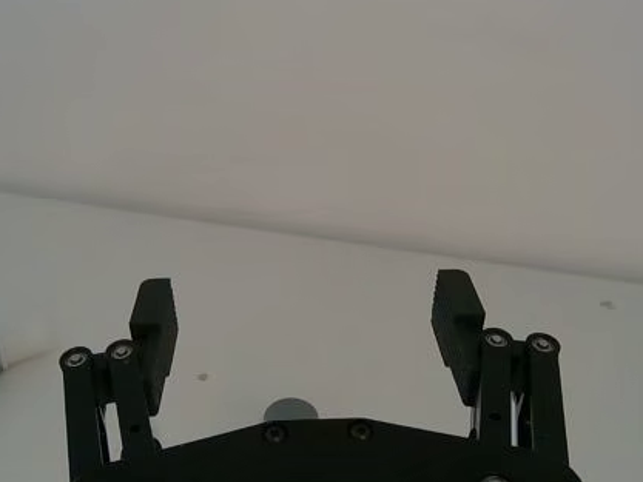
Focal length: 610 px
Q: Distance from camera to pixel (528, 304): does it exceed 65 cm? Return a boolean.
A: False
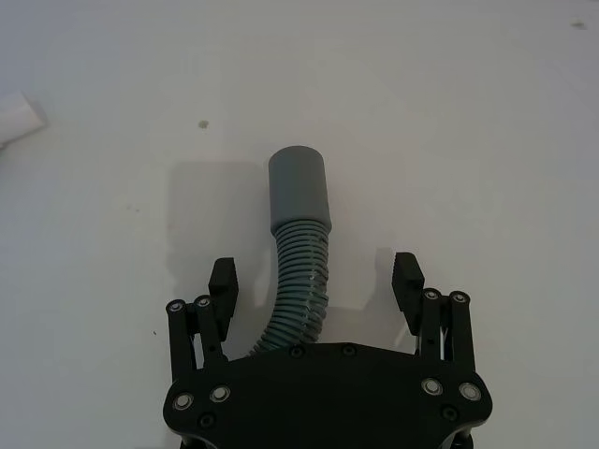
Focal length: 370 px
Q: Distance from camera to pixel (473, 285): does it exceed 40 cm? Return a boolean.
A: False
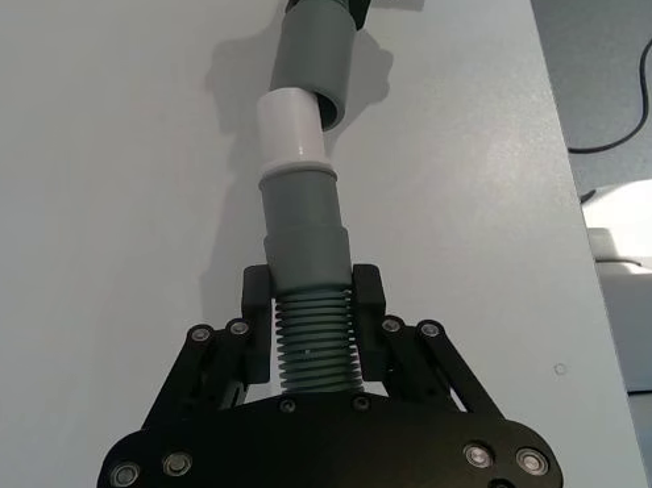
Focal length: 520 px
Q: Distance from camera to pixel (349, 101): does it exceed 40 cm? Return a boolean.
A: False
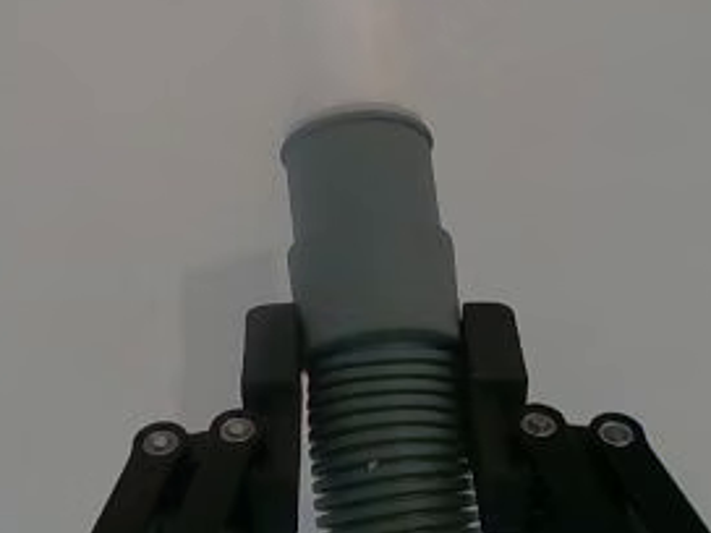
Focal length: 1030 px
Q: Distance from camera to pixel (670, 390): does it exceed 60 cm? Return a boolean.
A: False
